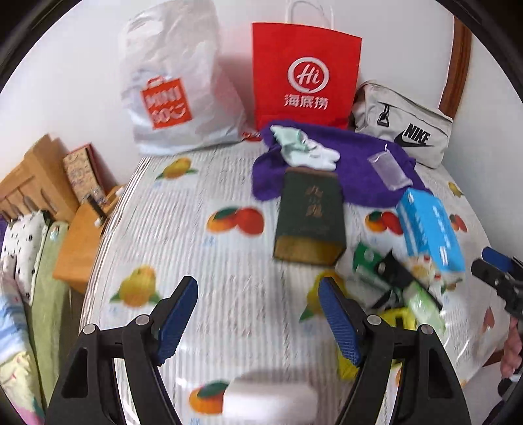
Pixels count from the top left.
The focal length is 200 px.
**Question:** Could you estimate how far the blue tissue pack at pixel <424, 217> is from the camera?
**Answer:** About 22.8 cm.

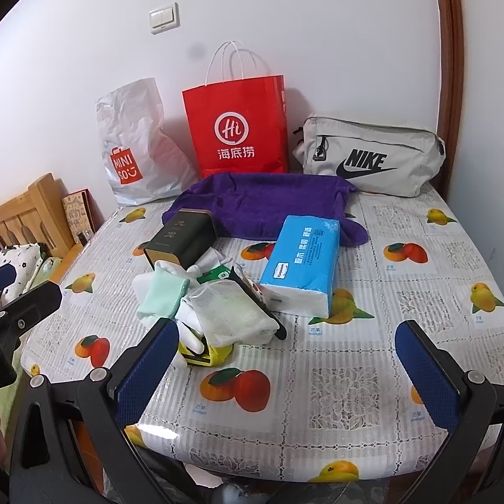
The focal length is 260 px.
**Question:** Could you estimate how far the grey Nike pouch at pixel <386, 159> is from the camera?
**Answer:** About 52.9 cm.

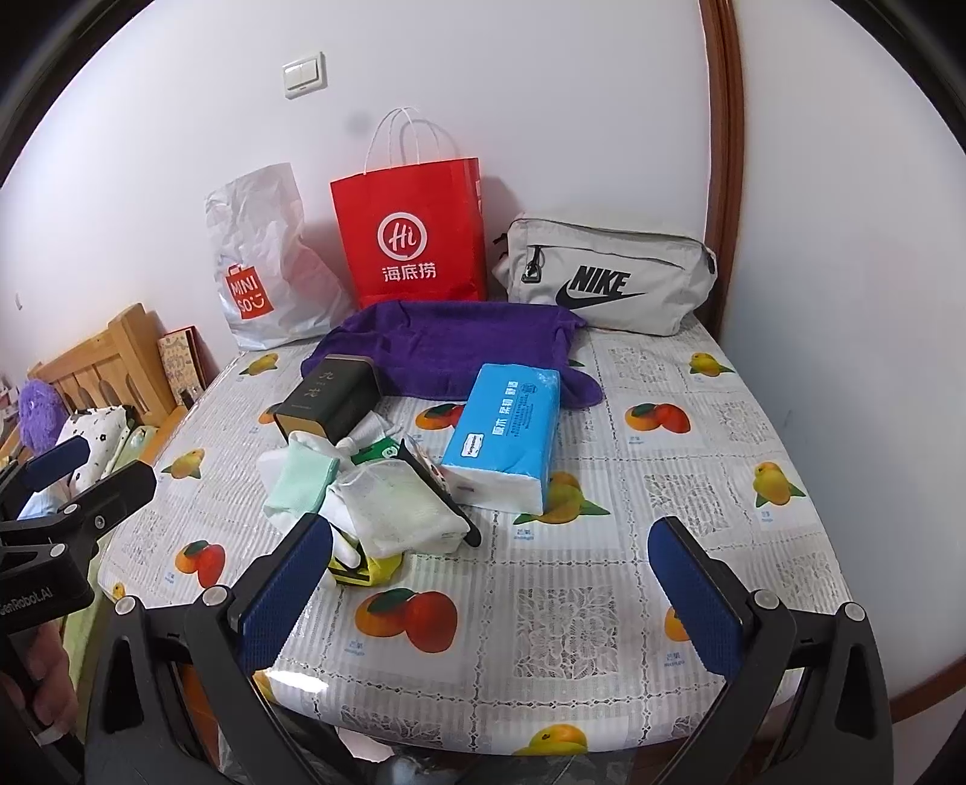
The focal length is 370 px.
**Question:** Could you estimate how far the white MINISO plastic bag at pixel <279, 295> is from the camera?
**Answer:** About 52.5 cm.

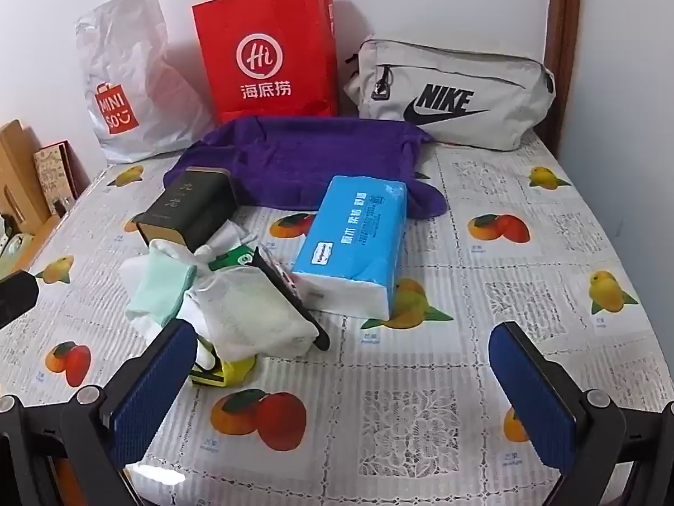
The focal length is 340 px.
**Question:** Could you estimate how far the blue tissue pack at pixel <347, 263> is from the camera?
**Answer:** About 30.1 cm.

